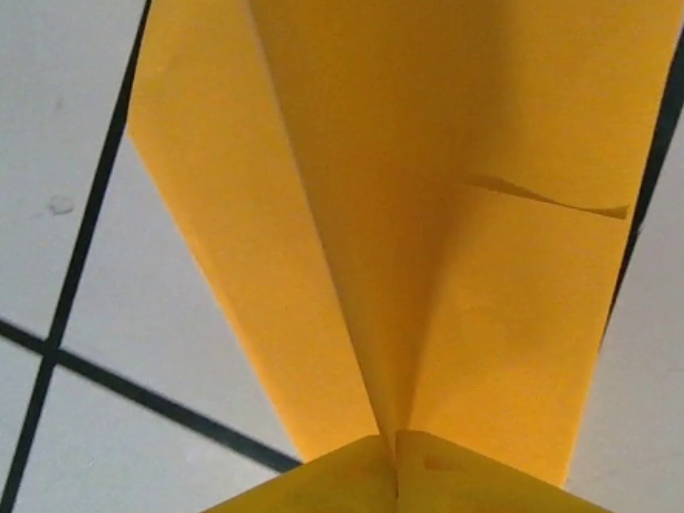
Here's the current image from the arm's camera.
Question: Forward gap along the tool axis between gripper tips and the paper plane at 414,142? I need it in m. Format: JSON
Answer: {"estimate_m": 0.033}

